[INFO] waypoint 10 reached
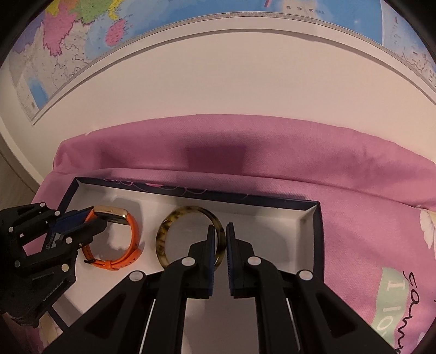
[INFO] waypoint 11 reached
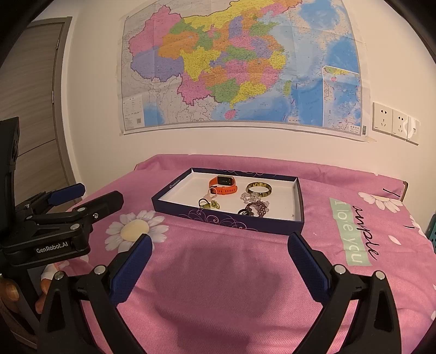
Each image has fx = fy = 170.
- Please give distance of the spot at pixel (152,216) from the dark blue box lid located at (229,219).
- 0.163m
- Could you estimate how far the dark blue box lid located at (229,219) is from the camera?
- 0.282m
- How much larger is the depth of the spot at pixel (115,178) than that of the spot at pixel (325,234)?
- 0.574m
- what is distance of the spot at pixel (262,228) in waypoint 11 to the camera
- 0.268m
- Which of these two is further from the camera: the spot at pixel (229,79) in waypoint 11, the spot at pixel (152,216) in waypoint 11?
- the spot at pixel (229,79) in waypoint 11
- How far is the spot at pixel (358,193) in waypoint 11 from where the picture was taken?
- 0.338m
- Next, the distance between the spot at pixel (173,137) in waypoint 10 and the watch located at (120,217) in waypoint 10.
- 0.111m
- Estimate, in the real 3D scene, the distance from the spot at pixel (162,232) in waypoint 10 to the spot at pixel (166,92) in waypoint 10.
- 0.155m
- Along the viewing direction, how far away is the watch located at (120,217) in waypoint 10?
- 0.138m
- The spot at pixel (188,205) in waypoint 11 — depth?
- 0.363m
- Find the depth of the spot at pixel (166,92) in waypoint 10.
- 0.165m
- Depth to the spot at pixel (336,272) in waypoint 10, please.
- 0.102m
